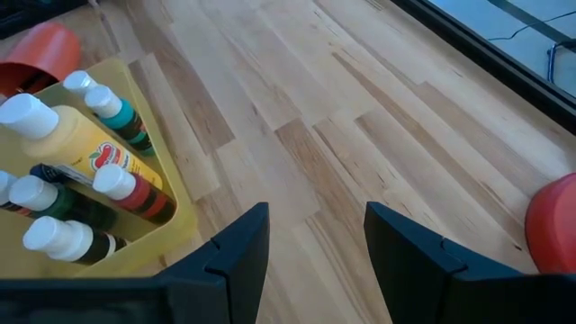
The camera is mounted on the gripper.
Compute the x-y correction (end-effector frame, no approach) needed to point the gripper at the cap at (x=27, y=116). 199 mm to the left; 14 mm up.
Would the gripper still be short of the larger yellowish bottle at (x=65, y=140) after advancing 60 mm in the direction it points? Yes.
Must the jaws be moved left so they line up with the larger yellowish bottle at (x=65, y=140)? Yes.
Is the cap at (x=27, y=116) beyond where the jaws end up after a 76 mm advance along their pointing direction? Yes.
